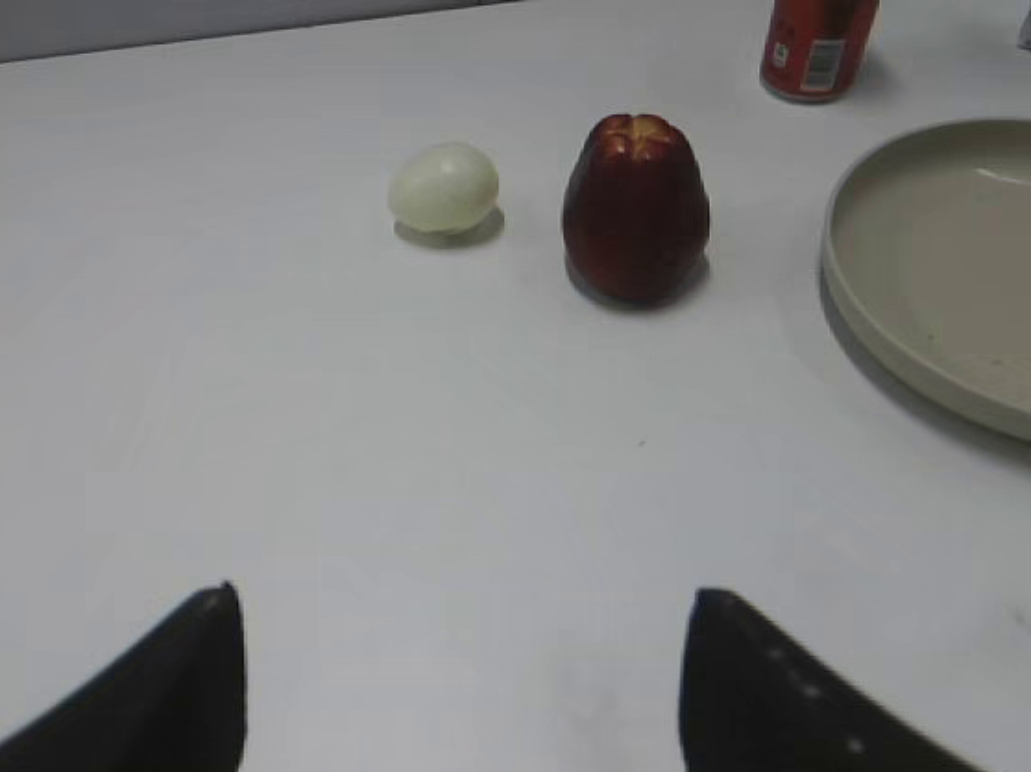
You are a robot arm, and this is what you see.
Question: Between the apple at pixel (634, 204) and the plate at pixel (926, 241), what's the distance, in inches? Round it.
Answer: Best guess: 6 in.

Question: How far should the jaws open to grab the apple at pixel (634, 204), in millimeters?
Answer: It measures about 61 mm.

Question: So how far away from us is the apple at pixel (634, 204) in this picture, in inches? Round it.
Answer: Somewhere near 15 in.

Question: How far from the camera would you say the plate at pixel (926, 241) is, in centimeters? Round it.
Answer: Roughly 43 cm from the viewpoint.

